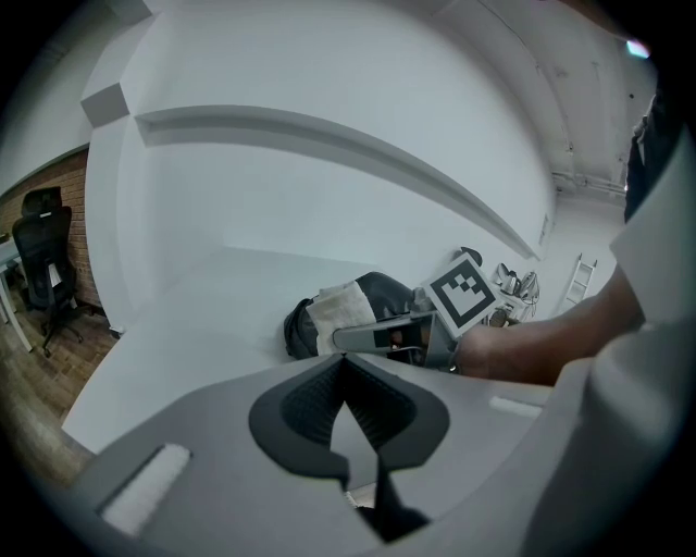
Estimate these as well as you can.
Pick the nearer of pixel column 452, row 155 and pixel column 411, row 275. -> Pixel column 452, row 155 is nearer.
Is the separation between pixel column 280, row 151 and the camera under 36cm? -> No.
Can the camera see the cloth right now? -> Yes.
